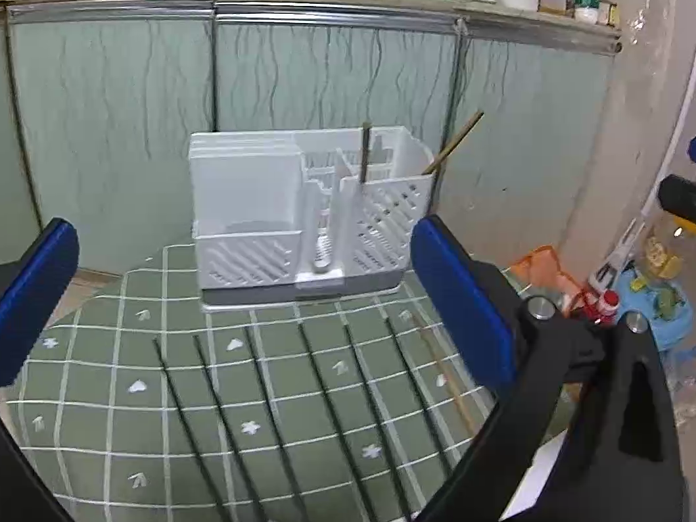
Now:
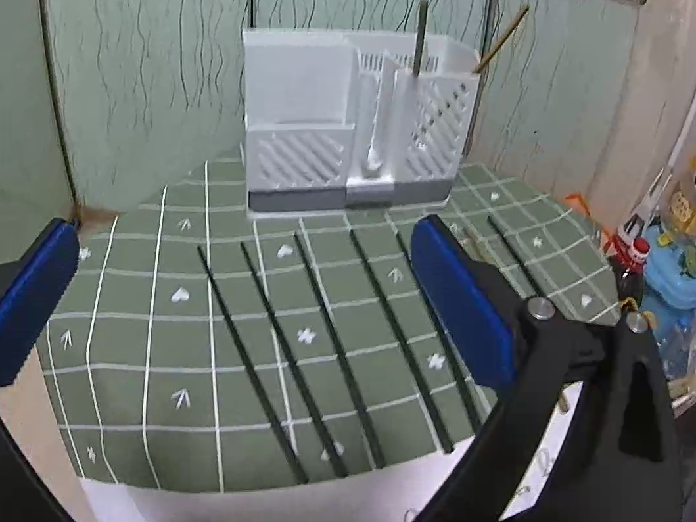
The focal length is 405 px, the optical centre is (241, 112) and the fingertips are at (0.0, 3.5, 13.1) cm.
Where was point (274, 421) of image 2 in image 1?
[218, 502]
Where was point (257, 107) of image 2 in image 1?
[206, 214]
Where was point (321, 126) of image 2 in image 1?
[268, 232]
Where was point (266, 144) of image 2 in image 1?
[215, 251]
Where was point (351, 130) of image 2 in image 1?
[299, 235]
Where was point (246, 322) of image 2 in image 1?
[196, 413]
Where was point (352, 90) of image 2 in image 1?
[299, 198]
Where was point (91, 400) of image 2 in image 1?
[60, 476]
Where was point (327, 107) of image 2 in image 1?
[275, 211]
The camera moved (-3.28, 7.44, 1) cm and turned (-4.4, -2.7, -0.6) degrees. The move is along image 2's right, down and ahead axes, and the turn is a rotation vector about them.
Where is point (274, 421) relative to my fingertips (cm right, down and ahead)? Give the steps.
In image 1: (218, 502)
Lens distortion: too large to triangulate
Estimated depth ≈ 21.2 cm
Right of the camera ≈ 2.2 cm
Down from the camera ≈ 20.7 cm
From the fingertips = (right, down, depth) − fingertips = (2.2, 20.7, 21.2) − (0.0, 3.5, 13.1) = (2.2, 17.2, 8.1) cm
Would closing now pinch that exact spot? no
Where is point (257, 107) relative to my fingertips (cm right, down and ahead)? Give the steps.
In image 1: (206, 214)
Lens distortion: small
With the camera's turn undone = (206, 214) rotated by (4.4, 2.7, 0.6) degrees = (225, 181)
Disparity in y = 181 − 107 = 74 px
Pixels from centre = 181 − 112 = 69 px
Depth = (focal length × move down − pixels from centre × move ahead) / disparity = (405 × 7.44 − 69 × 1) / 74 = (3013.2 − 69) / 74 = 2944.2 / 74 = 39.8 cm
Right of the camera = (x − centre x) × depth / focal length = (257 − 241) × 39.8 / 405 = 1.6 cm
Down from the camera = (y − centre y) × depth / focal length = (107 − 112) × 39.8 / 405 = -0.5 cm
From the fingertips = (right, down, depth) − fingertips = (1.6, -0.5, 39.8) − (0.0, 3.5, 13.1) = (1.6, -4.0, 26.7) cm
Would closing now pinch that exact spot? no
